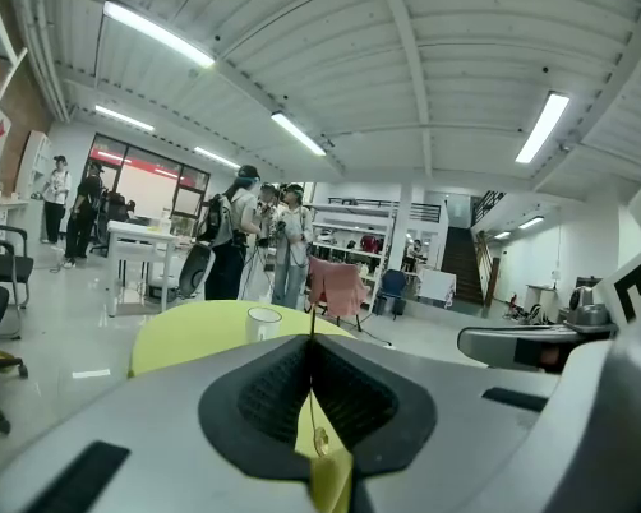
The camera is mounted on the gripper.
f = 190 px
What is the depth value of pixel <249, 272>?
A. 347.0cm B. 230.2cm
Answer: B
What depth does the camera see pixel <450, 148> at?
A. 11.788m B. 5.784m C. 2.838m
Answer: C
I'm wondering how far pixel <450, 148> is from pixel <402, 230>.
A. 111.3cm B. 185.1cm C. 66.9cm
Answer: B
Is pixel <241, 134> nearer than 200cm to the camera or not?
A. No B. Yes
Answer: A
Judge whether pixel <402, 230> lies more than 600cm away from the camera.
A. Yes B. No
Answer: B
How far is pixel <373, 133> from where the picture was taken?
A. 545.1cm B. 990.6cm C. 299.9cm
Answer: C
